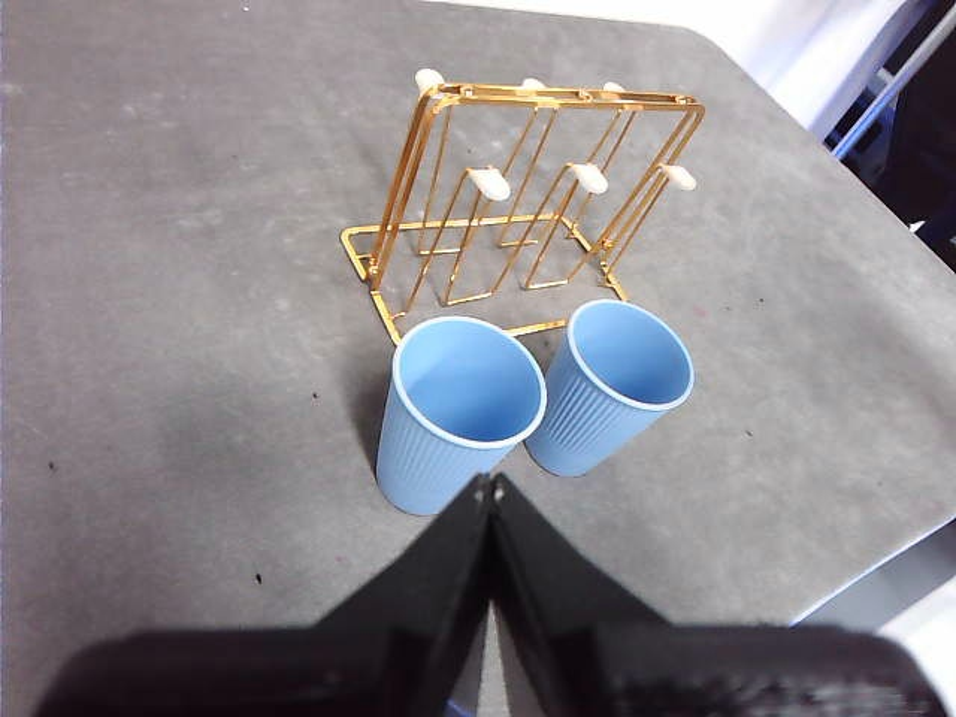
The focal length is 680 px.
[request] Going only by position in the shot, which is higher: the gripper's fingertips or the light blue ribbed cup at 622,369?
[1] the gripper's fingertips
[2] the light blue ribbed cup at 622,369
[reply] 2
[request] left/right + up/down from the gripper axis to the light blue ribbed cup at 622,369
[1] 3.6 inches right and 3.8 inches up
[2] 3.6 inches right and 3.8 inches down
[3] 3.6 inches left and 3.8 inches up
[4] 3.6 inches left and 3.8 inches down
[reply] 2
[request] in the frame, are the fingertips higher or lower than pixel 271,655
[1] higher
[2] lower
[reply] 1
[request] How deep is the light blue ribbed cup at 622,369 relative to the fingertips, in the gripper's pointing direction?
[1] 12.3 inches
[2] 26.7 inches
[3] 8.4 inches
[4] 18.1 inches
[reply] 1
